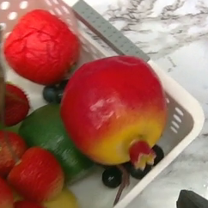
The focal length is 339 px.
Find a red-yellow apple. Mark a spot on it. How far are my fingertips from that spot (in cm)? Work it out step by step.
Where the fingertips would meet: at (77, 199), depth ≈ 14.9 cm
Red-yellow apple: at (112, 108), depth ≈ 21.1 cm
Ahead = object depth - fingertip depth = 21.1 - 14.9 = 6.2 cm
Right of the fingertips ≈ 2.0 cm
Down from the fingertips ≈ -4.8 cm
Straight-line distance = √(ahead² + right² + down²) = √(6.2² + 2.0² + (-4.8)²) = 8.1 cm
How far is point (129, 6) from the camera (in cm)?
35.5
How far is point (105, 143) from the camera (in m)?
0.221
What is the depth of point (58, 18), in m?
0.310
